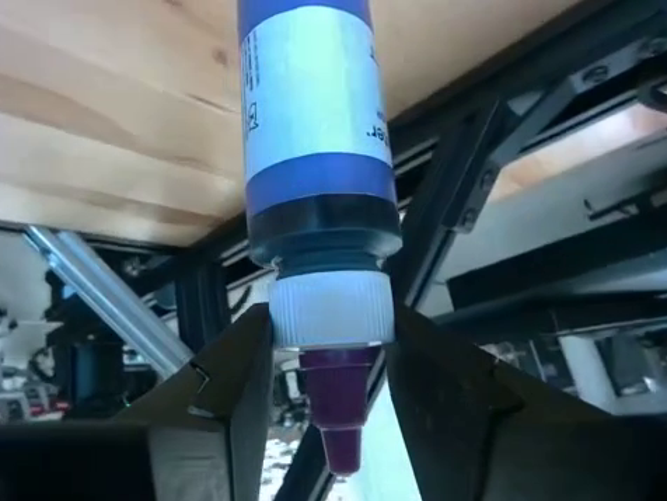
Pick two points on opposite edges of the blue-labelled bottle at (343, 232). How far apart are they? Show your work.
Real size: about 3.2 cm
Opposite edges: (250, 241), (399, 228)
Apparent size = sqrt((399 - 250)^2 + (241 - 228)^2) = 150 px
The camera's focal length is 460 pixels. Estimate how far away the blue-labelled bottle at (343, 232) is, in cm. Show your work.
Depth = focal length * real size / apparent size = 460 * 3.2 / 150 = 9.8 cm
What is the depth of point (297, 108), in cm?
9.7
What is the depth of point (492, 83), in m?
0.184
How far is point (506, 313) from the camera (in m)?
0.498
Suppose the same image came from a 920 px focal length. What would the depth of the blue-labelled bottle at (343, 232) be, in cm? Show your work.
Depth = focal length * real size / apparent size = 920 * 3.2 / 150 = 19.6 cm
